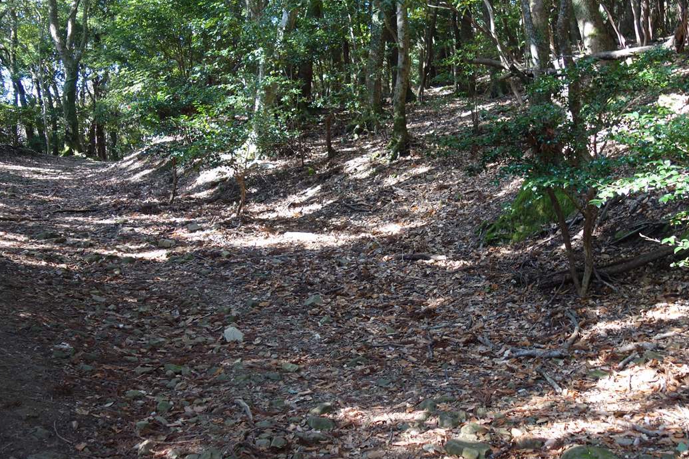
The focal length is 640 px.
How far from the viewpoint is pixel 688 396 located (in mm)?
4834

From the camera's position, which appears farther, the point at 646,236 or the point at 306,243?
the point at 306,243

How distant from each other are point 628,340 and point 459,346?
166 cm

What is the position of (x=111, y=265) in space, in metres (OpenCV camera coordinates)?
(-3.23, 0.49, 9.45)

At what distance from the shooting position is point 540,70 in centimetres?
784

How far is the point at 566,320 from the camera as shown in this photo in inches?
259

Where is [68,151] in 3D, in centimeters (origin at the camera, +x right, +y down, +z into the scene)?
(-1474, -430, 3619)

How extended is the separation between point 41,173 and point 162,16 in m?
7.55

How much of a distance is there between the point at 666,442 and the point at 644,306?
228 cm

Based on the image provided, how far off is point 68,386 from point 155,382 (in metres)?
0.71

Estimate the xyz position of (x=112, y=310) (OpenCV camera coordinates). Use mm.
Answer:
(-2547, 885, 7534)

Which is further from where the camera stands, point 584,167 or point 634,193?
point 634,193

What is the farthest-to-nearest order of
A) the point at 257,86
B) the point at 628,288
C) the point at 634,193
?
the point at 257,86, the point at 634,193, the point at 628,288

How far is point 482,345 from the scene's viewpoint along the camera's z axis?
6.48 metres

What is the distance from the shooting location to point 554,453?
14.6 feet

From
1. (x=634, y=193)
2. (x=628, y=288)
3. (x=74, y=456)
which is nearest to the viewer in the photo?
(x=74, y=456)

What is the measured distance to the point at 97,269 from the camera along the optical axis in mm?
9093

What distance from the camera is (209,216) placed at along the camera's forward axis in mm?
13444

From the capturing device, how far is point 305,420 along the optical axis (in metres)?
5.22

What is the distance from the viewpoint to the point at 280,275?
9.35 m

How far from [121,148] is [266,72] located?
35690mm

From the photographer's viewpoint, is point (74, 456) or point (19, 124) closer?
point (74, 456)

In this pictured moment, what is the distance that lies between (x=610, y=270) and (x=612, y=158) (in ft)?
5.54
